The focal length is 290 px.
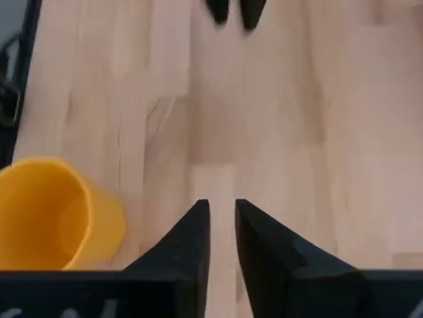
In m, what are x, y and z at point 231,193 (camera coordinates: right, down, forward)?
(0.019, 0.034, 0.283)

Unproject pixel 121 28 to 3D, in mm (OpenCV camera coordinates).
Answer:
(-111, -161, 343)

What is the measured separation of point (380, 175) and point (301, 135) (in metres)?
0.083

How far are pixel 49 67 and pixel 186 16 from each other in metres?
0.176

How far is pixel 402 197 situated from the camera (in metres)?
0.276

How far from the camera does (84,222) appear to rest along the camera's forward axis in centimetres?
27.6

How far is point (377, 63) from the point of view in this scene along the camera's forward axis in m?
0.315

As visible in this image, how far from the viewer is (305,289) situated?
5.4 cm

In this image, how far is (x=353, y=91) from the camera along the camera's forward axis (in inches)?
12.09

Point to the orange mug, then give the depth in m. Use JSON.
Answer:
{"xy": [41, 216], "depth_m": 0.246}

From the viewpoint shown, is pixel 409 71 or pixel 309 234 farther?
pixel 409 71

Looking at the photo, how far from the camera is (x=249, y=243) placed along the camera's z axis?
8.5cm

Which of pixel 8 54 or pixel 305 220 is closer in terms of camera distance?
pixel 305 220

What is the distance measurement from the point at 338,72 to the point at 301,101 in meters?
0.053

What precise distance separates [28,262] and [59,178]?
67mm

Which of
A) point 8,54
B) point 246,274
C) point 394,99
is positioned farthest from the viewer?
point 8,54

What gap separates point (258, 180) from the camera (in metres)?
0.285

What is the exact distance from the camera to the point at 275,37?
0.329 meters
